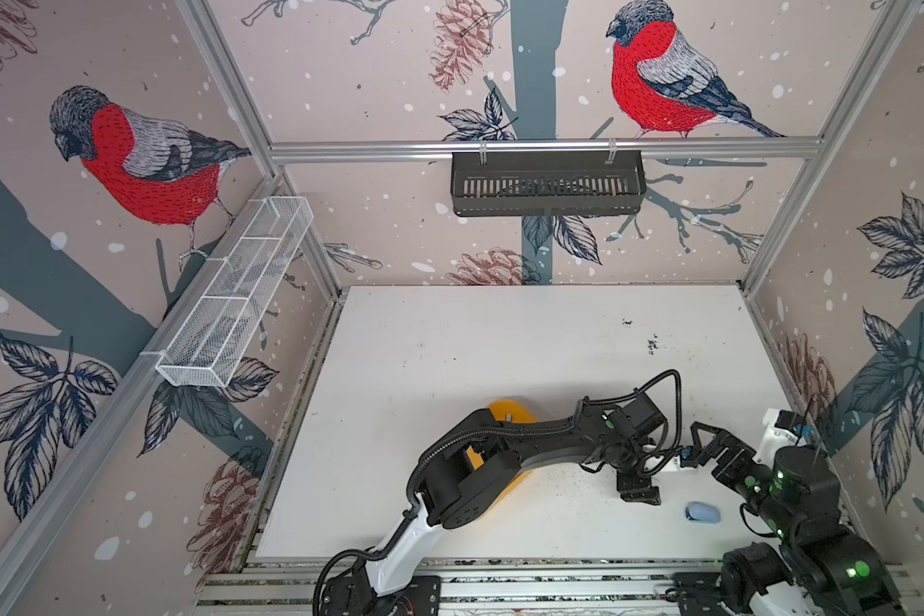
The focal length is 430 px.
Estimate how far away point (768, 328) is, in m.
1.187
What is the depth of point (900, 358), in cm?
75.1
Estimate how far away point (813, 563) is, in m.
0.501
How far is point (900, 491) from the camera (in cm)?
76.9
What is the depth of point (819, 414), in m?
0.991
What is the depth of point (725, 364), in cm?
106.4
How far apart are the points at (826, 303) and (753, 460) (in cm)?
49.7
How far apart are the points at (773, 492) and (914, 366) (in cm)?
39.9
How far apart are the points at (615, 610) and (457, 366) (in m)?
0.599
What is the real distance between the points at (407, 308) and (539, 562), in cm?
72.2
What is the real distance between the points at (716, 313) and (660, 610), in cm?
73.5
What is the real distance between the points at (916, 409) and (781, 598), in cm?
39.5
